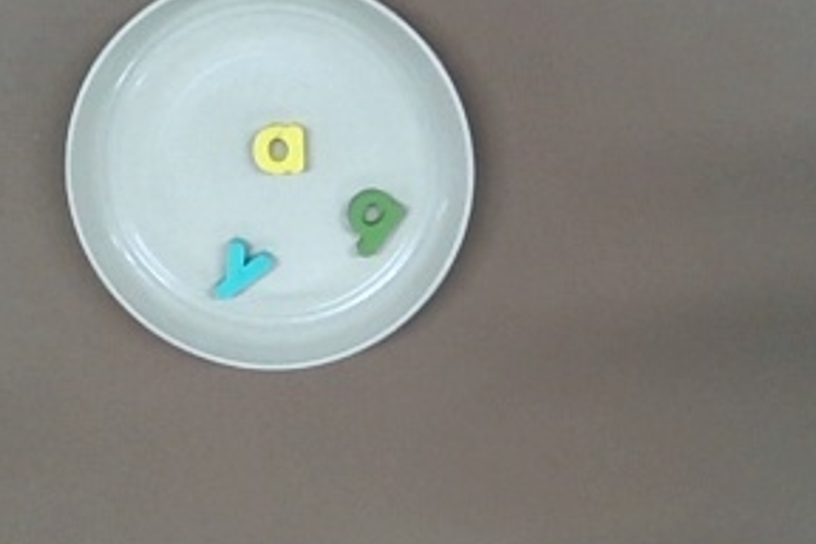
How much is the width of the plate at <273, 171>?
around 19.9 cm
